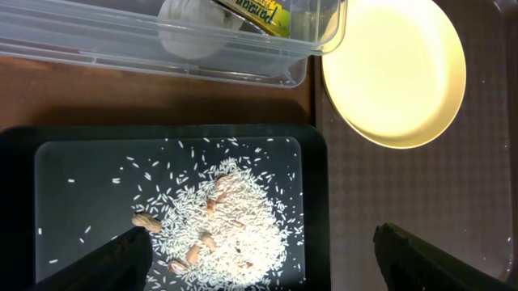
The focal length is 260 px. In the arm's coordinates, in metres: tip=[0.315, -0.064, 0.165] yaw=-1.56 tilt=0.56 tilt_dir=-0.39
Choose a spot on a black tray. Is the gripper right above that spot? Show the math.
Black tray: at (22, 140)
Going straight down, the gripper lands at: (217, 189)
Error right in the image ≈ -0.159 m
Error up in the image ≈ 0.043 m
Image right, in the arm's axes = (cos(yaw), sin(yaw)) = (cos(-1.56), sin(-1.56)) = (0.011, -1.000)
Image up, in the arm's axes = (-sin(yaw), cos(yaw)) = (1.000, 0.011)
Move = error right * image right + error up * image up = -0.159 * (0.011, -1.000) + 0.043 * (1.000, 0.011) = (0.041, 0.159) m
Target = tip + move = (0.315, -0.064) + (0.041, 0.159) = (0.356, 0.095) m
Distance to move = sqrt(0.041^2 + 0.159^2) = 0.164 m
Lined up (within 0.02 m)? 0.164 >= 0.02, so no
